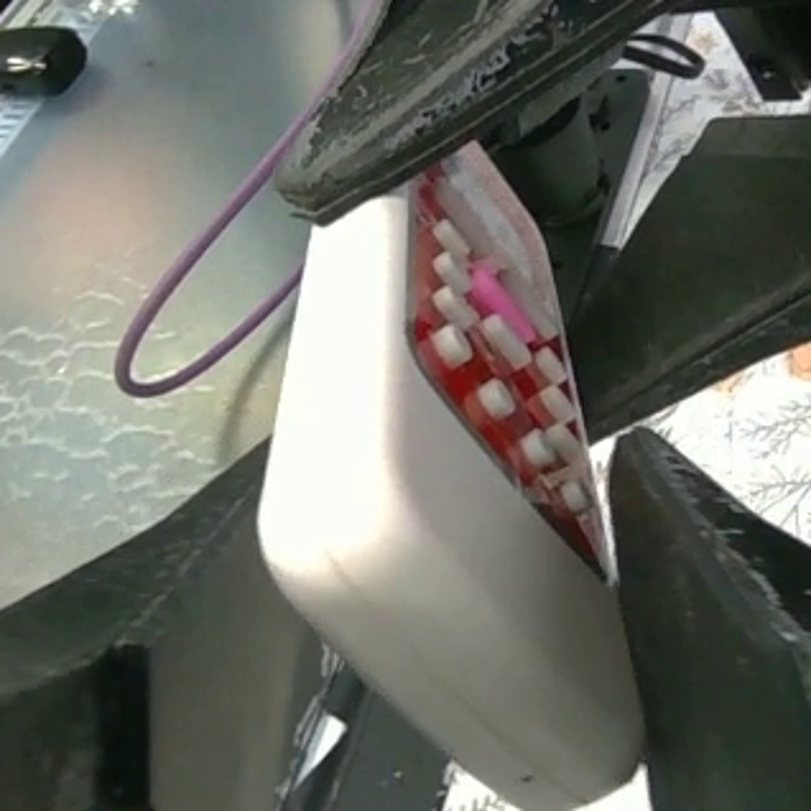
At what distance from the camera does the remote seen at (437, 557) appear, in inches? around 4.1 in
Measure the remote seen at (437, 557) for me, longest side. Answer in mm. around 72 mm
